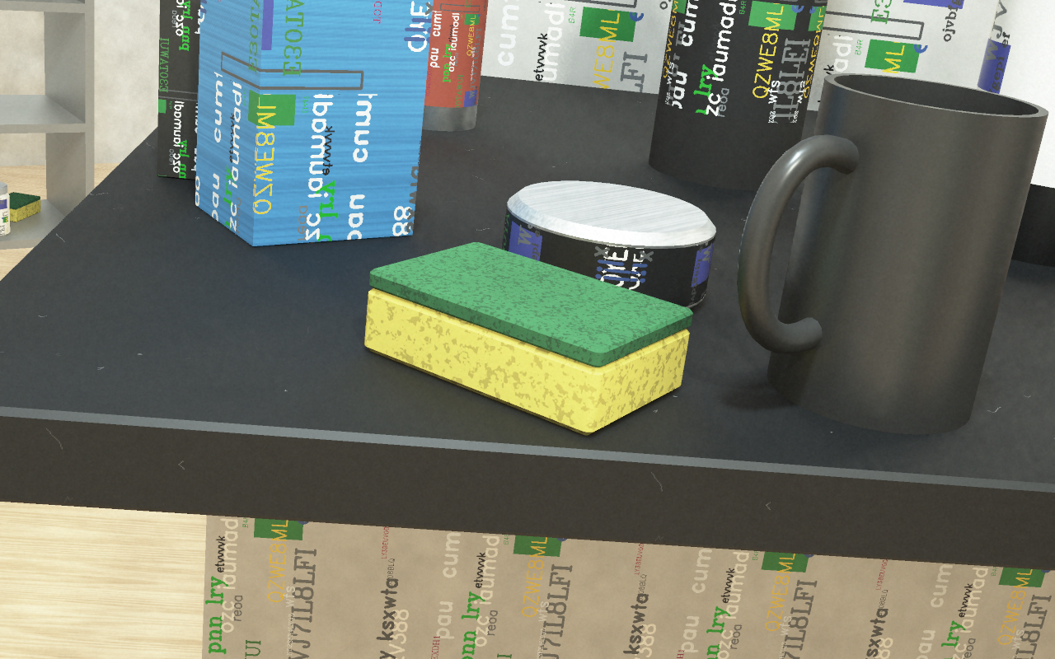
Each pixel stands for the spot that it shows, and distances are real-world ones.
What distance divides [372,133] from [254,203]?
0.192ft

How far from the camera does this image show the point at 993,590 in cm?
123.1

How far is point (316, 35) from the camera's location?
497 millimetres

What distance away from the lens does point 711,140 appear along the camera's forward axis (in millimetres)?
717

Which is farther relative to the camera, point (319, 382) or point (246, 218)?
point (246, 218)

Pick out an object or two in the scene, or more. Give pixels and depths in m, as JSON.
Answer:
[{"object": "can", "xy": [615, 236], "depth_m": 0.469}]

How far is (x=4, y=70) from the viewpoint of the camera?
3.542 m

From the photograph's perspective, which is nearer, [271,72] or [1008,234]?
[1008,234]

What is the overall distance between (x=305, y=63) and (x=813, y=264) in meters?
0.219

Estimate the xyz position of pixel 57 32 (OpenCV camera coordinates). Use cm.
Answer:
(-89.0, -56.3, 237.7)

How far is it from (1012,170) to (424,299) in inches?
7.32

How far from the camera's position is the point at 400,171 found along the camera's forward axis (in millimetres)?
541

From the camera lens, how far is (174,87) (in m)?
0.586

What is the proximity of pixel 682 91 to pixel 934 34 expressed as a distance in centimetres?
41.4

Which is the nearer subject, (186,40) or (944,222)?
(944,222)

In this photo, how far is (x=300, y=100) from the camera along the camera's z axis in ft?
1.649

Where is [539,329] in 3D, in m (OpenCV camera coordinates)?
(0.004, 0.000, 0.377)

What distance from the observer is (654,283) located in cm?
47.7
